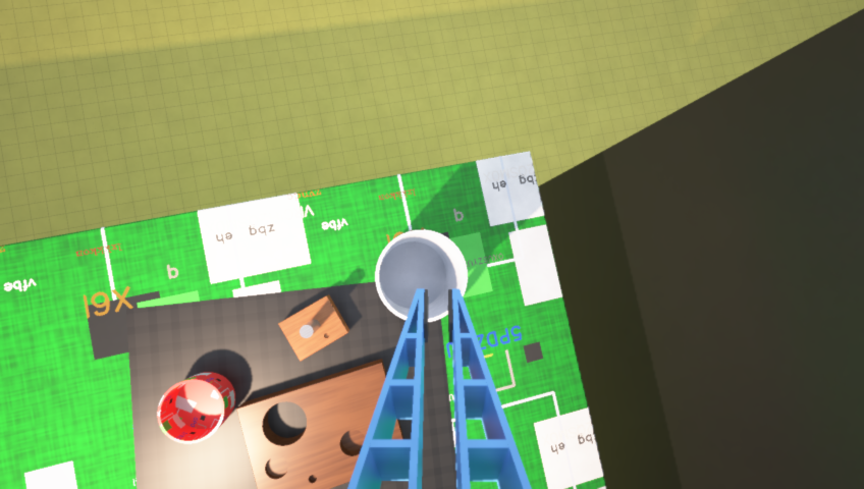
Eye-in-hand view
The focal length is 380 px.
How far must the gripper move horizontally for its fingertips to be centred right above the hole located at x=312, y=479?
23.5 cm

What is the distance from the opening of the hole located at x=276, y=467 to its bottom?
0.6 cm

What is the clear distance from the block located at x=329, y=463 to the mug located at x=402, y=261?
4.2 cm

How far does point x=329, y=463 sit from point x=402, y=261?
23.7 cm

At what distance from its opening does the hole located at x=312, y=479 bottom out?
0.6 cm

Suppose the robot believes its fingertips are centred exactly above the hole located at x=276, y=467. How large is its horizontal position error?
24.1 cm

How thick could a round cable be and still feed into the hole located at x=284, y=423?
4.7 cm

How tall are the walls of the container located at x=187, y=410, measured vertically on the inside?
2.8 cm

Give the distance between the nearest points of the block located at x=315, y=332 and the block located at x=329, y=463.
2.8 cm

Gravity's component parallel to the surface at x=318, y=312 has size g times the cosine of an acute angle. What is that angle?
90°

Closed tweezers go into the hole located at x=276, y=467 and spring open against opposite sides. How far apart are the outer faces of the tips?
2.4 cm

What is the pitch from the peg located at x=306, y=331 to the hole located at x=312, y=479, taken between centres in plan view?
16.6 cm

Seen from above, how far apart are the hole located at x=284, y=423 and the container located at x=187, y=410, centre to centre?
9.2 cm

